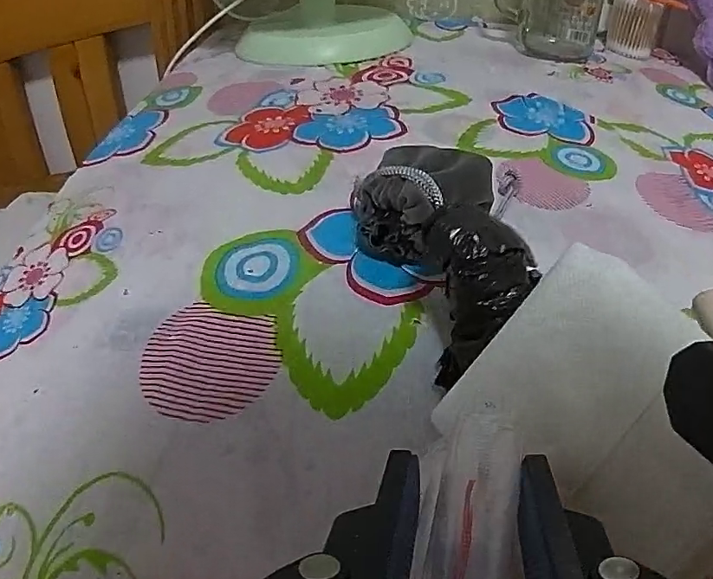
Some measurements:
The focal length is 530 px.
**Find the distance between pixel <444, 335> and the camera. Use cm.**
19.9 cm.

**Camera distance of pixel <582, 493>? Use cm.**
11.3 cm.

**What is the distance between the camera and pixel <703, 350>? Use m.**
0.077 m.

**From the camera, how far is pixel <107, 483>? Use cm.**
15.8 cm.

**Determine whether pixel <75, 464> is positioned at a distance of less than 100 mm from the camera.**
No.

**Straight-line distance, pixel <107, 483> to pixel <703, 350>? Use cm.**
17.4 cm.

